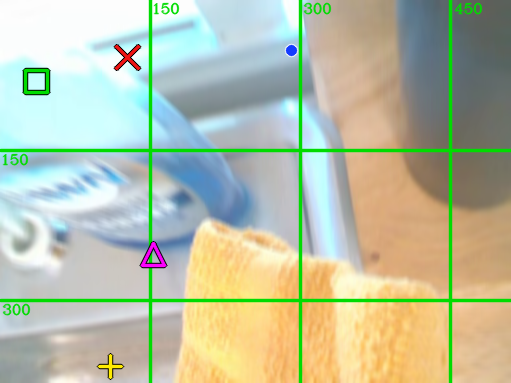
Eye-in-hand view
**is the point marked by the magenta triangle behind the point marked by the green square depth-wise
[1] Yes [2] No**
1

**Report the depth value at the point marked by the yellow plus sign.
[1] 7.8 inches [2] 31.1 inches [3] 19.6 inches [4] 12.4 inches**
4

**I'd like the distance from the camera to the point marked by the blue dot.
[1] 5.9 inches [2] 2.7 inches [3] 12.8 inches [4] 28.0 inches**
3

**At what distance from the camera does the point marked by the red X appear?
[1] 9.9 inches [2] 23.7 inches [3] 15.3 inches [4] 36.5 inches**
3

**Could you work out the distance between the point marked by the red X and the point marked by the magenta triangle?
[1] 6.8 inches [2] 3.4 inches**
1

